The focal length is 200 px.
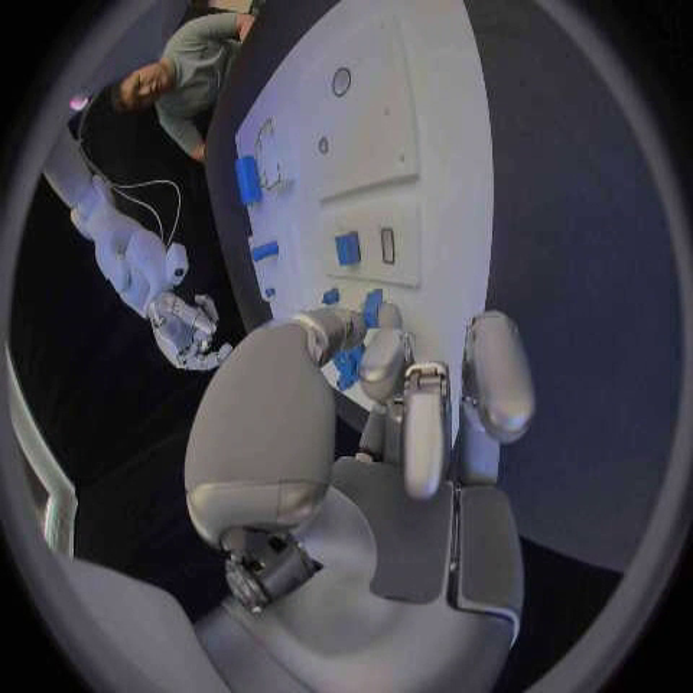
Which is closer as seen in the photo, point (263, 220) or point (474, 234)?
point (474, 234)

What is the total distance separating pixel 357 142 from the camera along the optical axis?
0.12 meters

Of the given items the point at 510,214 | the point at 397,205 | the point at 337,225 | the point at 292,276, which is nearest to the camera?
the point at 510,214

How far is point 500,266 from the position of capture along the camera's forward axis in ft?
0.34

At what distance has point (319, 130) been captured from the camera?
0.462 ft

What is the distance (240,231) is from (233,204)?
56mm

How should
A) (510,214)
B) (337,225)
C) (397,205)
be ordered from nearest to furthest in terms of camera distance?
1. (510,214)
2. (397,205)
3. (337,225)

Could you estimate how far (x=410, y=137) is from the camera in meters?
0.10

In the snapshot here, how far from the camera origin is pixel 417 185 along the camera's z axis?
0.12 meters

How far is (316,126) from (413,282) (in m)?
0.15

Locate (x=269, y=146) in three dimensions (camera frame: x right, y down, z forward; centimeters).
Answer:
(-9.5, -19.1, 17.8)

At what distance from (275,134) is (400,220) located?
6.67 inches

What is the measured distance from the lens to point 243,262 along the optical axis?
0.43 meters

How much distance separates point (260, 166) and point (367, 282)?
210 millimetres

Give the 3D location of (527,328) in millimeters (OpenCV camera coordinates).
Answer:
(122, -10, 103)

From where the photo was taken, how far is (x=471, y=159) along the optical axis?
0.09m

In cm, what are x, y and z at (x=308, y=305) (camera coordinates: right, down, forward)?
(-6.1, -4.9, 28.7)

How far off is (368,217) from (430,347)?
0.346ft

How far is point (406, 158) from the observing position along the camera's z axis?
109 millimetres

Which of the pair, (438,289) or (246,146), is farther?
(246,146)

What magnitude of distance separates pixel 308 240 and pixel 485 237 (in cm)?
18.9

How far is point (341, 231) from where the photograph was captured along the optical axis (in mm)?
181

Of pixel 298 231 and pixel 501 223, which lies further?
pixel 298 231
